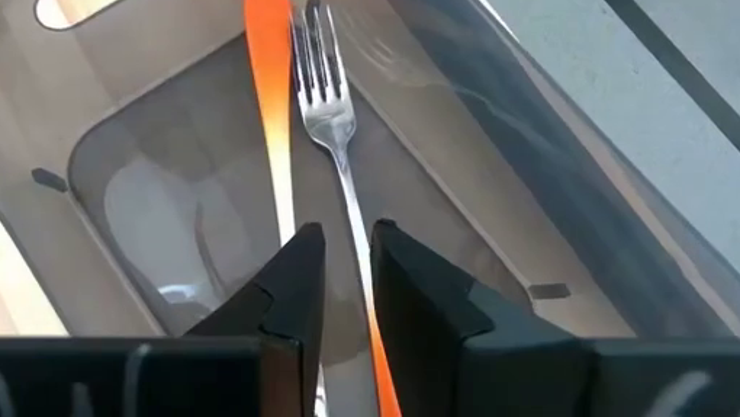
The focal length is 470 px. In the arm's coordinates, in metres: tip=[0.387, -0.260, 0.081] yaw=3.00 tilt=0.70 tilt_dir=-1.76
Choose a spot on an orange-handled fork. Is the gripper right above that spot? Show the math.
Orange-handled fork: pixel (333, 134)
Where the gripper would land: (326, 274)
Error right in the image ≈ 0.002 m
Error up in the image ≈ 0.055 m
Image right, in the arm's axes = (cos(yaw), sin(yaw)) = (cos(3.00), sin(3.00)) = (-0.990, 0.141)
Image up, in the arm's axes = (-sin(yaw), cos(yaw)) = (-0.141, -0.990)
Move = error right × image right + error up × image up = 0.002 × (-0.990, 0.141) + 0.055 × (-0.141, -0.990) = (-0.010, -0.054) m
Goal = tip + move = (0.387, -0.260) + (-0.010, -0.054) = (0.377, -0.314) m
Distance to move = √((-0.010)² + (-0.054)²) = 0.055 m
Lined up (within 0.02 m)? 0.055 ≥ 0.02, so no
